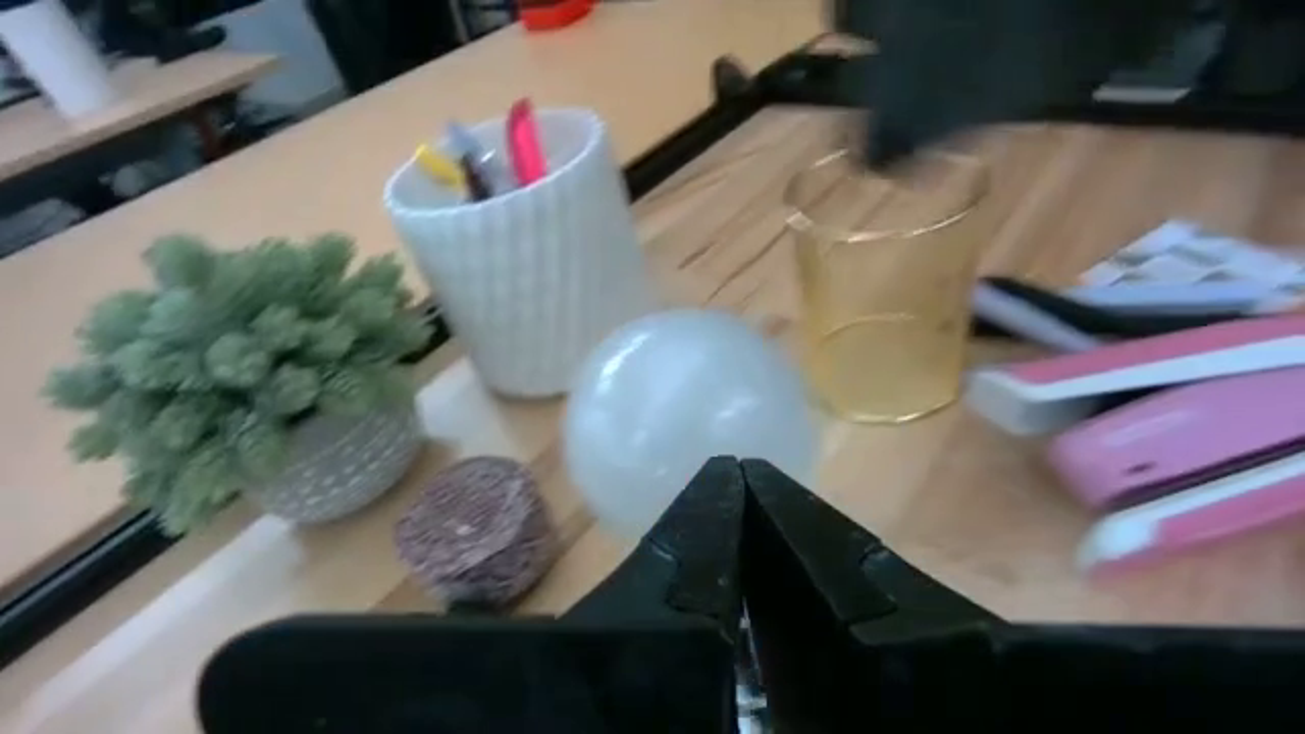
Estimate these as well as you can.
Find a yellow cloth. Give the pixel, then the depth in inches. I don't see any yellow cloth in this image.
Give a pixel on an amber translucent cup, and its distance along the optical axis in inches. (885, 286), 11 inches
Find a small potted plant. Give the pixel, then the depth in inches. (233, 372), 10 inches
